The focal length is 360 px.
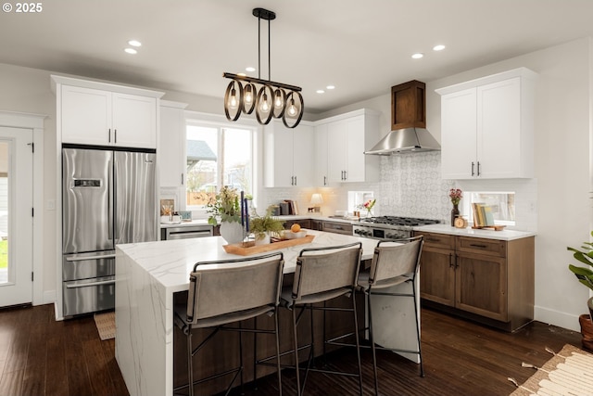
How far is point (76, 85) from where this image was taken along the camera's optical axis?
390 centimetres

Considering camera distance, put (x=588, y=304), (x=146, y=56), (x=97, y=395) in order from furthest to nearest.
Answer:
(x=146, y=56) > (x=588, y=304) > (x=97, y=395)

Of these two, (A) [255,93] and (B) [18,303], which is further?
(B) [18,303]

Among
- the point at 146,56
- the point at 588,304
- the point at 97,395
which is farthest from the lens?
the point at 146,56

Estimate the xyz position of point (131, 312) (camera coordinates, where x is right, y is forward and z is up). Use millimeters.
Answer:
(-1091, 2361, -752)

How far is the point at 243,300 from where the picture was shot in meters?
1.79

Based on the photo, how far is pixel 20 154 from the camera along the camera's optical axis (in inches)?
163

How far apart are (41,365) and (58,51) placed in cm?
297

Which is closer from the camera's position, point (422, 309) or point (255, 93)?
point (255, 93)

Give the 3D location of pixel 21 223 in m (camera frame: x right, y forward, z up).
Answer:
(-3.21, 4.18, -0.30)

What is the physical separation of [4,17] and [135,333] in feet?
9.26

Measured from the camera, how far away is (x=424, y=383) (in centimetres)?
249

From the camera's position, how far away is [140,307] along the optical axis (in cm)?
213

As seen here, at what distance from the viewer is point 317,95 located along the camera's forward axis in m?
5.46

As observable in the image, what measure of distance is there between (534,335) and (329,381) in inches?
84.9

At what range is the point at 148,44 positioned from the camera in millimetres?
3508

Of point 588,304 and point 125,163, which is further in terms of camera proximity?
point 125,163

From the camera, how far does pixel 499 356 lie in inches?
115

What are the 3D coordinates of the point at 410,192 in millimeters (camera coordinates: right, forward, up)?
(1589, 4969, 77)

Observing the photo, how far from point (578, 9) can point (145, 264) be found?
371cm

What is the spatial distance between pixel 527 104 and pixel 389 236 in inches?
79.7

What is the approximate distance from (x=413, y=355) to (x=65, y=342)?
301cm

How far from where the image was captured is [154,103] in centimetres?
439
